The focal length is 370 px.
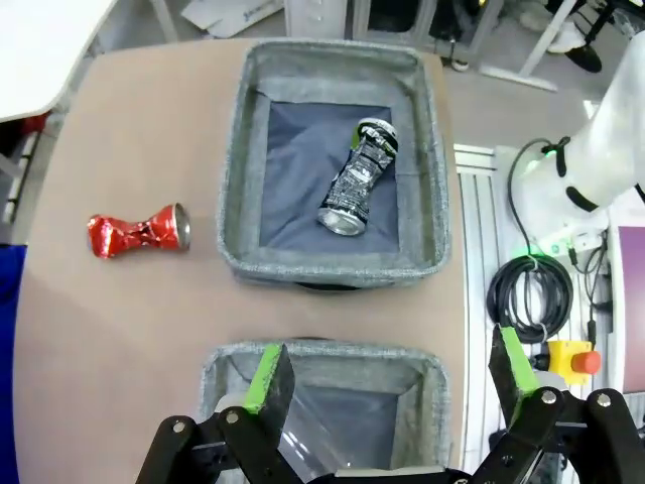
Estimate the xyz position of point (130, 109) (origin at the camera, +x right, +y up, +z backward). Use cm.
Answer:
(-28.9, 20.8, -47.2)

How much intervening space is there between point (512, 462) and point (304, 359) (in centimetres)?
29.4

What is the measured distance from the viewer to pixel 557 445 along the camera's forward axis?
0.085 m

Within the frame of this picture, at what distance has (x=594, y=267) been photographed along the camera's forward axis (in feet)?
1.823

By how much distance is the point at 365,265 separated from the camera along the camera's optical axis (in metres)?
0.409

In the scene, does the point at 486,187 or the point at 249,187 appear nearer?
the point at 249,187

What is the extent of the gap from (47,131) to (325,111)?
1851 millimetres

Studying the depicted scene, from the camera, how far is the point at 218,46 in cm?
50.9

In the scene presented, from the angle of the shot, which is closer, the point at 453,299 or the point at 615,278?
the point at 453,299

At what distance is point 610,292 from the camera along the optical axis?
545 mm

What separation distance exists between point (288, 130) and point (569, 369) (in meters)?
0.559

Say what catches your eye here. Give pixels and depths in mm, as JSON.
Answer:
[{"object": "red can", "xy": [136, 230], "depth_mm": 376}, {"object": "silver can", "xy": [358, 178], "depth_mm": 395}]

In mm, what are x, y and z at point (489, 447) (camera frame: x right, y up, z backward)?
(271, -325, -490)

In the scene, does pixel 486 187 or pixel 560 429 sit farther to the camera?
pixel 486 187

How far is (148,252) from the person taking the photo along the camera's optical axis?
41.3 cm

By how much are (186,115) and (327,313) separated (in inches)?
13.07

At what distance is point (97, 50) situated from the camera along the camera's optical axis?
0.682 m

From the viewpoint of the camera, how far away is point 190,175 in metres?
0.443
